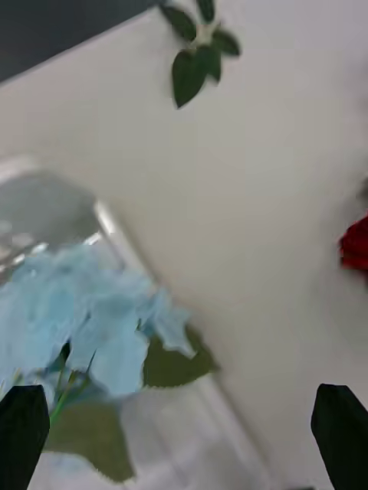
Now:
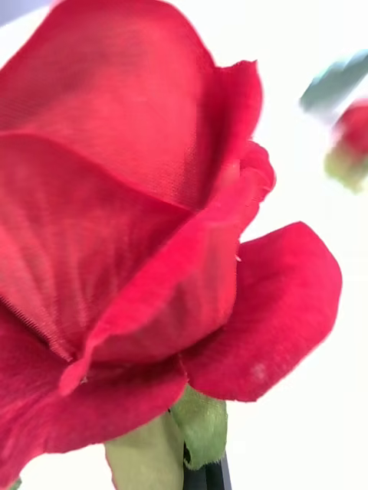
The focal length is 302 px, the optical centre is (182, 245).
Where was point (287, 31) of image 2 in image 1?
out of view
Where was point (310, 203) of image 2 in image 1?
out of view
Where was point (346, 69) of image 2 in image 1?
out of view
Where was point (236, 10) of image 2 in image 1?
out of view
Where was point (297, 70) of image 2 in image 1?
out of view
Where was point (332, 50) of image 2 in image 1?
out of view
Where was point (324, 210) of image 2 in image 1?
out of view
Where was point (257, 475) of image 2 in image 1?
out of view
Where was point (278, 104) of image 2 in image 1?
out of view
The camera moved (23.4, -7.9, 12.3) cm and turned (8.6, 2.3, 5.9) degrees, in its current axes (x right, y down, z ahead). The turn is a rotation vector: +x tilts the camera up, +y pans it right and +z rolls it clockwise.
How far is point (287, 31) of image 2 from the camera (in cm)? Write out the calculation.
Match in image 1: out of view, so can't triangulate
Depth ≈ 40.3 cm
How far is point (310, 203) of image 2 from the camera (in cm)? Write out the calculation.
Match in image 1: out of view, so can't triangulate
Depth ≈ 31.0 cm
